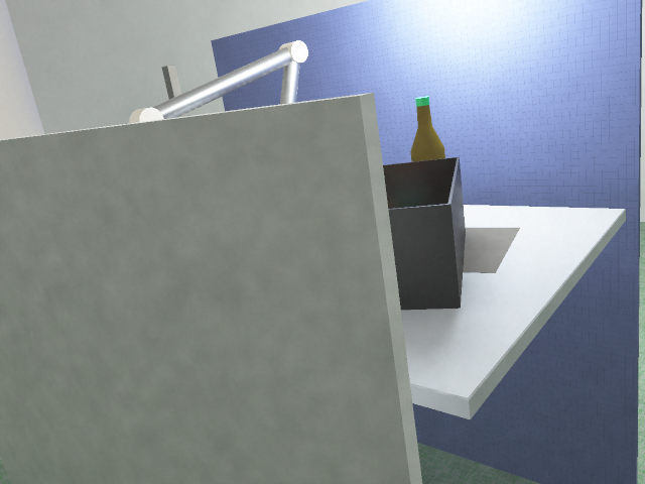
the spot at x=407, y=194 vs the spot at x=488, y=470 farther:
the spot at x=488, y=470
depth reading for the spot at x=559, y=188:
1.38 metres
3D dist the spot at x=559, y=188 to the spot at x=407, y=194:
0.42 metres
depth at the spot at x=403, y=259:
0.87 metres
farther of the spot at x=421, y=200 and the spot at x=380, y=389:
the spot at x=421, y=200
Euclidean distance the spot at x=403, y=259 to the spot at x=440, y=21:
0.84 metres
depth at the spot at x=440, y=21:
1.43 metres
